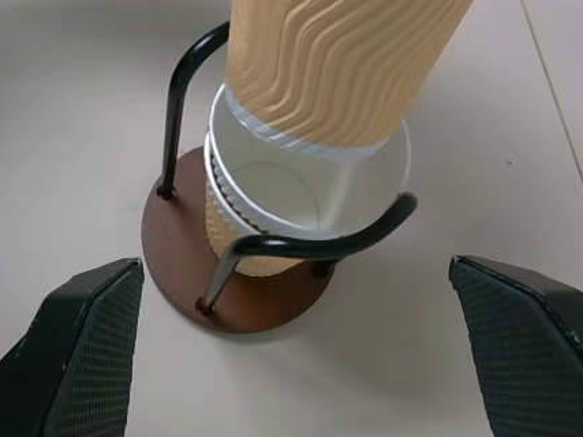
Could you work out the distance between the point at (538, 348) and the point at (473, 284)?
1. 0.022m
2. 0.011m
1
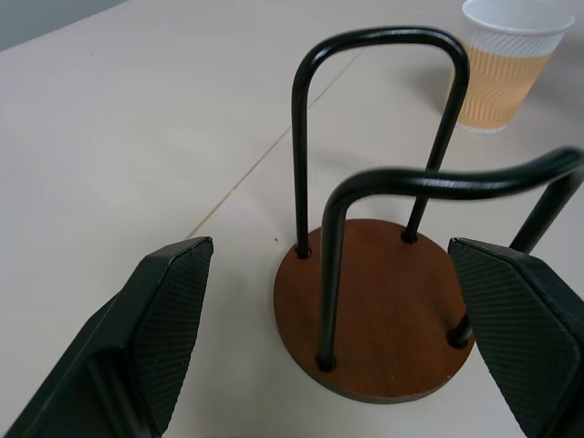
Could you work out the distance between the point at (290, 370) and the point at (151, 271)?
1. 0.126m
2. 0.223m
1
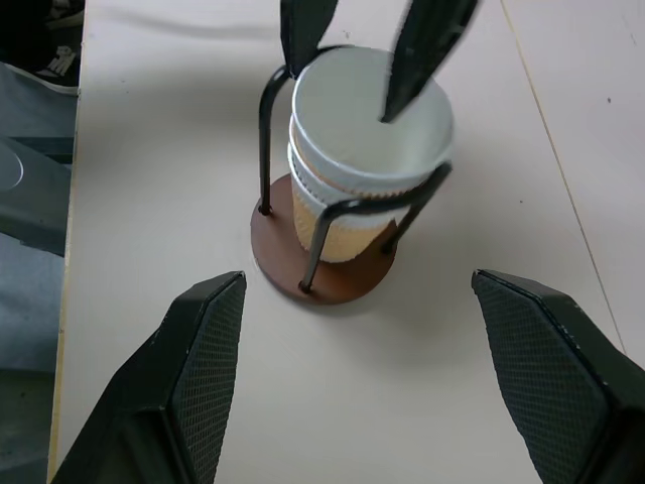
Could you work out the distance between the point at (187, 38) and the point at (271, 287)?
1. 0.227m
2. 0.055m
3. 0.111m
1
